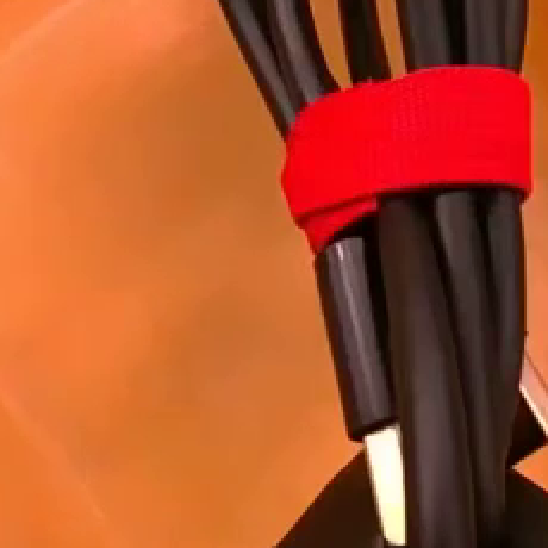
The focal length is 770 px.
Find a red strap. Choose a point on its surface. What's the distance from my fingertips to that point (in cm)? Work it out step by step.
Where the fingertips would meet: at (431, 484), depth ≈ 11.0 cm
Red strap: at (406, 139), depth ≈ 7.9 cm
Ahead = object depth - fingertip depth = 7.9 - 11.0 = -3.1 cm
Right of the fingertips ≈ -0.5 cm
Down from the fingertips ≈ -4.0 cm
Distance = sqrt(ahead^2 + right^2 + down^2) = sqrt((-3.1)^2 + (-0.5)^2 + (-4.0)^2) = 5.1 cm
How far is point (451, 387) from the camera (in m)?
0.077
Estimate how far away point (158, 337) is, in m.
0.150
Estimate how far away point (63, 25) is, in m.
0.150
